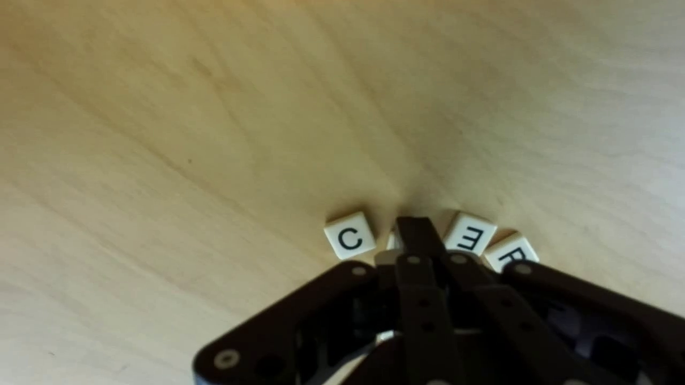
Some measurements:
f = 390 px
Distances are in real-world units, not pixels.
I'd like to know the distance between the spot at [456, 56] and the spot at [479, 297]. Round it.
9 centimetres

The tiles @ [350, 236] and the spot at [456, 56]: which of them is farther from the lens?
The tiles @ [350, 236]

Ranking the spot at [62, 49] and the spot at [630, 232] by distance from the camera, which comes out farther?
The spot at [630, 232]

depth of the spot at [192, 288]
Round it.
19 centimetres

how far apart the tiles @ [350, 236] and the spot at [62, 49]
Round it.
13 centimetres

